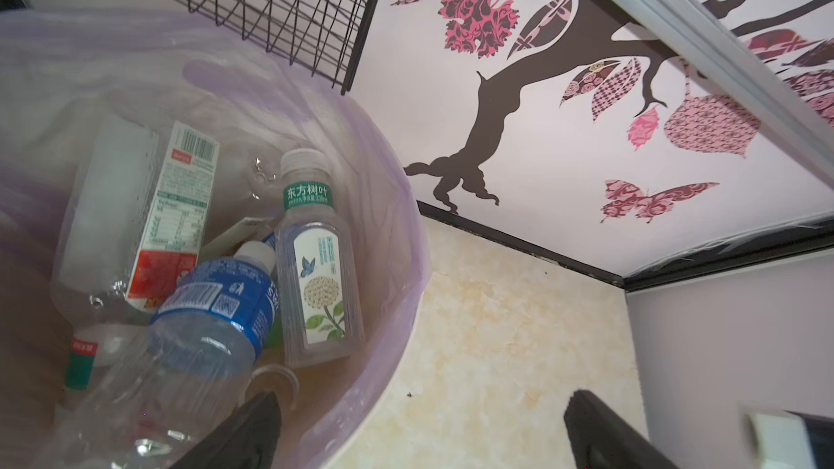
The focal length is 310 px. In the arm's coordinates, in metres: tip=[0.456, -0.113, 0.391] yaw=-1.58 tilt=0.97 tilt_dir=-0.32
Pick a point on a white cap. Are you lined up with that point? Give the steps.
White cap: pixel (301, 159)
Where the gripper would land if lowered straight down: (354, 404)
Gap right in the image ≈ -0.047 m
Gap up in the image ≈ 0.176 m
Image right, in the arm's axes = (cos(yaw), sin(yaw)) = (cos(-1.58), sin(-1.58)) = (-0.009, -1.000)
Image up, in the arm's axes = (-sin(yaw), cos(yaw)) = (1.000, -0.009)
Move = gap right × image right + gap up × image up = -0.047 × (-0.009, -1.000) + 0.176 × (1.000, -0.009) = (0.176, 0.045) m
New position = tip + move = (0.456, -0.113) + (0.176, 0.045) = (0.632, -0.068) m
Distance to move = √(0.176² + 0.045²) = 0.182 m
Lined up (within 0.02 m)? 0.182 ≥ 0.02, so no
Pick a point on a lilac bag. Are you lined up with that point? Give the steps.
Lilac bag: pixel (142, 63)
Where the gripper would land if lowered straight down: (354, 404)
Gap right in the image ≈ -0.151 m
Gap up in the image ≈ 0.187 m
Image right, in the arm's axes = (cos(yaw), sin(yaw)) = (cos(-1.58), sin(-1.58)) = (-0.009, -1.000)
Image up, in the arm's axes = (-sin(yaw), cos(yaw)) = (1.000, -0.009)
Move = gap right × image right + gap up × image up = -0.151 × (-0.009, -1.000) + 0.187 × (1.000, -0.009) = (0.188, 0.149) m
New position = tip + move = (0.456, -0.113) + (0.188, 0.149) = (0.644, 0.036) m
Distance to move = √(0.188² + 0.149²) = 0.240 m
Lined up (within 0.02 m)? 0.240 ≥ 0.02, so no
